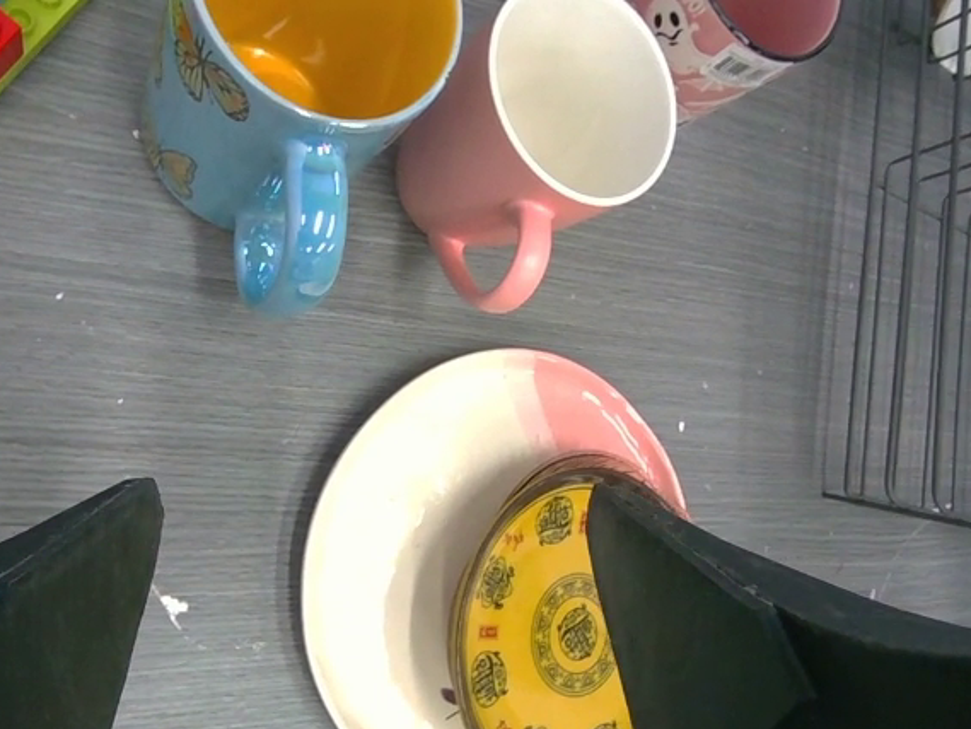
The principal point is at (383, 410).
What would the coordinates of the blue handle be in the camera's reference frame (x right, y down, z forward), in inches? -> (-1.1, -2.1, 8.5)
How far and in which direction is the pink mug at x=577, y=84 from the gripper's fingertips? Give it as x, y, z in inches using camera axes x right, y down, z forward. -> (3.1, -5.7, 5.3)
